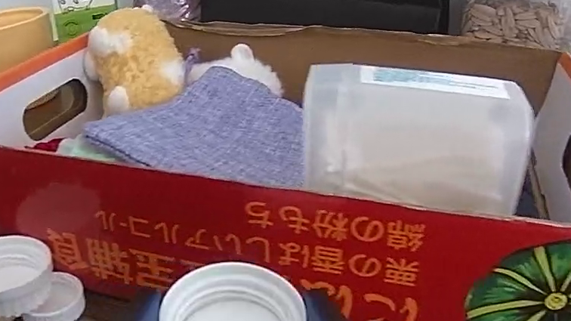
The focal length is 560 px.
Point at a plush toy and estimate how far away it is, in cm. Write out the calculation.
Position in the image: (133, 55)
Opposite edges: (95, 80), (172, 39)
Size in the image = sqrt((172 - 95)^2 + (80 - 39)^2) = 87 px
Physical size ≈ 5.7 cm
Depth = focal length * physical size / size in the image = 560 * 5.7 / 87 = 36.7 cm
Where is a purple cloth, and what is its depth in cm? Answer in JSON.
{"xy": [225, 126], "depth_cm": 31.3}
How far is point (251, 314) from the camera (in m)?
0.130
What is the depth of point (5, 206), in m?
0.236
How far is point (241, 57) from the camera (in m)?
0.369
